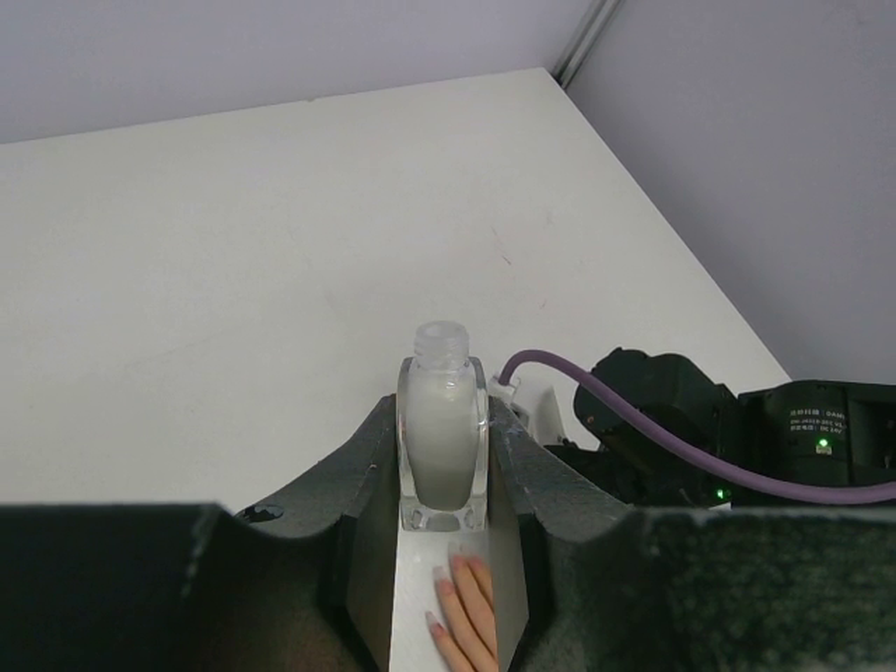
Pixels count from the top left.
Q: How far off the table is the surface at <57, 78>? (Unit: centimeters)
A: It's 5.8 centimetres up.
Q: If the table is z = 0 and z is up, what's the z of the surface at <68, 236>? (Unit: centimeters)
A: Its height is 0.0 centimetres.
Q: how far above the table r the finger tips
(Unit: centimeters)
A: I'd estimate 33.8 centimetres.
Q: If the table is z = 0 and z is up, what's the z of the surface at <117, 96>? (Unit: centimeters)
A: It's 3.4 centimetres up.
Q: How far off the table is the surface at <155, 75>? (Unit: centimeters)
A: Its height is 5.3 centimetres.
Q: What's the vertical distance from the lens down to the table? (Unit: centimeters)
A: It's 47.1 centimetres up.
